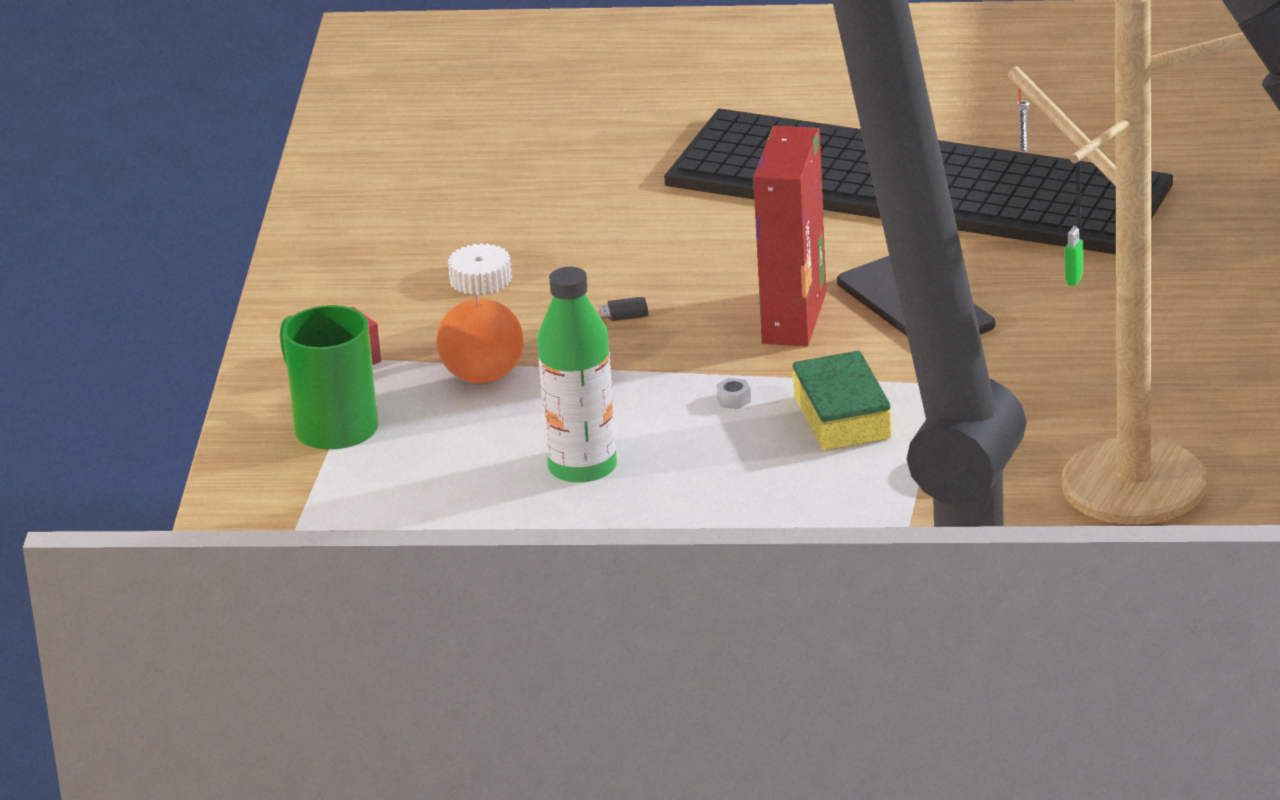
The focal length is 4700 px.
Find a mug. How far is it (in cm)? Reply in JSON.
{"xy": [330, 376], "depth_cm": 383.4}
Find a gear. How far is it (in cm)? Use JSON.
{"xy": [479, 269], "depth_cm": 406.8}
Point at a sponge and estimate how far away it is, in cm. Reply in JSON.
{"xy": [842, 400], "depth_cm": 382.6}
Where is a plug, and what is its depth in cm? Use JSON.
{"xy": [624, 309], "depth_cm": 401.5}
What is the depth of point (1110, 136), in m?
3.523
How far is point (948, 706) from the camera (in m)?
3.313
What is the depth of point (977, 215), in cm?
410.9
